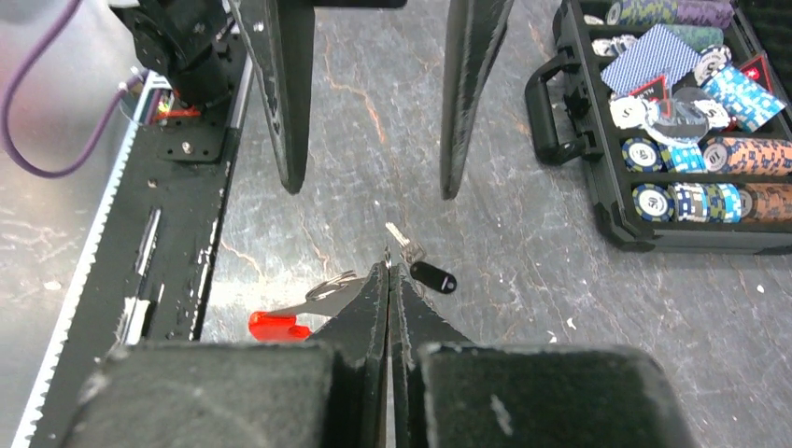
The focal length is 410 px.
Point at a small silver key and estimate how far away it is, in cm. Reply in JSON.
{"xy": [414, 254], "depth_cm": 41.1}
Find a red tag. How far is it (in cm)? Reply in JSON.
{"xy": [755, 69], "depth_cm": 44.6}
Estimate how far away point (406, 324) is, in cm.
8.9
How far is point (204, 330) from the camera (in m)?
0.375
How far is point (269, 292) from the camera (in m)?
0.392
